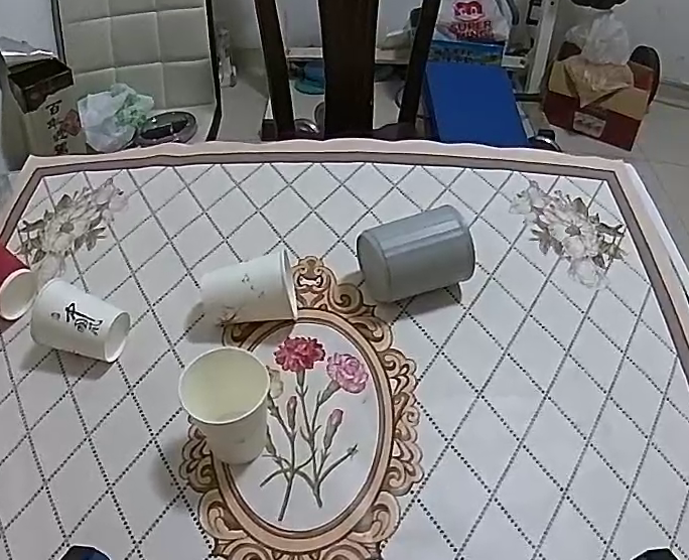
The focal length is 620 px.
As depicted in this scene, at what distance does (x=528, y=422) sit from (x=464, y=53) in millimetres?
1812

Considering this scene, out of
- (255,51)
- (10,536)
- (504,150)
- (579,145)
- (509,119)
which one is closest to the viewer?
(10,536)

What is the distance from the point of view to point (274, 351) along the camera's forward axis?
0.60 metres

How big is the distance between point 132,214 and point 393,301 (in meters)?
0.35

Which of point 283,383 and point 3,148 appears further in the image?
point 3,148

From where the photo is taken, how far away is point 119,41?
141.7 cm

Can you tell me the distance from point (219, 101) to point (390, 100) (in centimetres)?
82.6

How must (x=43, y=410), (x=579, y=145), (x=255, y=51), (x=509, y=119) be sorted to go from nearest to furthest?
(x=43, y=410)
(x=509, y=119)
(x=579, y=145)
(x=255, y=51)

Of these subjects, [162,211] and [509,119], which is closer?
[162,211]

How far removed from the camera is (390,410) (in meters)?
0.56

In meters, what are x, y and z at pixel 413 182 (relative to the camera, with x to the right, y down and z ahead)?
(0.087, -0.126, 0.792)

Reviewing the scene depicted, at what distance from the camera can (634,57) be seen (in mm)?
2211

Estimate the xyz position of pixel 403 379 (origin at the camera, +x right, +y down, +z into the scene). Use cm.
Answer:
(5.6, 9.3, 58.1)

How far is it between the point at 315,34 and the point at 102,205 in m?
1.92

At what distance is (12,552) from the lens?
1.470 ft

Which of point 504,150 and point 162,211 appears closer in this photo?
point 162,211

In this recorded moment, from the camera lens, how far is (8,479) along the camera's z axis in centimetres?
49.8

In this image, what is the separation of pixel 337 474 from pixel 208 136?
110.2 centimetres

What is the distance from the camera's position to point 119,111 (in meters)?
1.36

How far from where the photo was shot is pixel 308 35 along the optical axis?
8.036 ft

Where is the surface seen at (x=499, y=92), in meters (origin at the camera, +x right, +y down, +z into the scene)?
(0.497, -0.630, 1.943)

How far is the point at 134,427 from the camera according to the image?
21.26 inches

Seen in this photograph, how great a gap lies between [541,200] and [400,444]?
40.7 centimetres
